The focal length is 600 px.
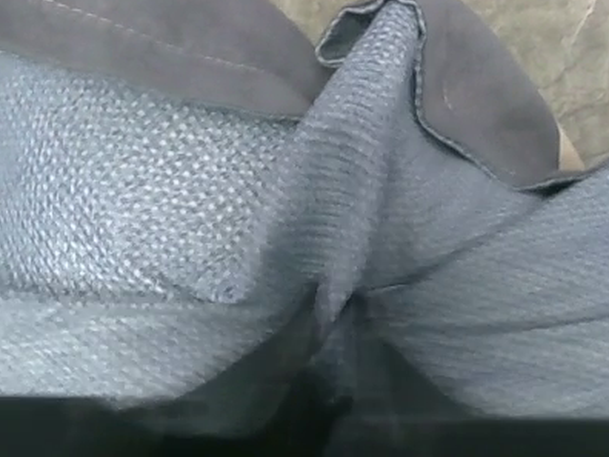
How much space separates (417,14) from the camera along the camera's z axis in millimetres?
171

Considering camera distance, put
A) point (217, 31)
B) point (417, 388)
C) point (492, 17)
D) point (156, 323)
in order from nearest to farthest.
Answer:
point (417, 388), point (156, 323), point (217, 31), point (492, 17)

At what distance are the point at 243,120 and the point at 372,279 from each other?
52mm

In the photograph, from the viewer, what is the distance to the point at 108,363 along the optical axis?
0.425ft

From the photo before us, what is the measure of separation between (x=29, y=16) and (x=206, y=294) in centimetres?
8.3

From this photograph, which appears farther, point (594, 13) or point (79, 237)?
point (594, 13)

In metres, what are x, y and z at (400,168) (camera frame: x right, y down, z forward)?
(0.026, -0.016, 0.162)

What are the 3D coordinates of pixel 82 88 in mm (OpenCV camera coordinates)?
(-55, -35, 155)

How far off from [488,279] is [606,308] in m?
0.03

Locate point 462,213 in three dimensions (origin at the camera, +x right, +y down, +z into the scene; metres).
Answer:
(0.043, -0.004, 0.161)

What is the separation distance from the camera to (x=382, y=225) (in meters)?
0.16

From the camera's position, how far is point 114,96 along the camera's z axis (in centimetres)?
15.4

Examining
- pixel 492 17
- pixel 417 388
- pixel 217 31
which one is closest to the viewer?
pixel 417 388

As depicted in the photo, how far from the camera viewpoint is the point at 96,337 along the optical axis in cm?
13.2

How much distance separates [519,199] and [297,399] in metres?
0.11

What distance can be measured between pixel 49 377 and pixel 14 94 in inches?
2.88

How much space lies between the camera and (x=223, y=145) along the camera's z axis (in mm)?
150

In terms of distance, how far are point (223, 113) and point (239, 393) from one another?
0.09m

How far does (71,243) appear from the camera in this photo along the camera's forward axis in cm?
14.0

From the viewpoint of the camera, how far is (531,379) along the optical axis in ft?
0.48

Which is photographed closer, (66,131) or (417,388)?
(417,388)

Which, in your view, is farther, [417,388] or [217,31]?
[217,31]

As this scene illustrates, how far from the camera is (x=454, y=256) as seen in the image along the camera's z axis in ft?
0.52
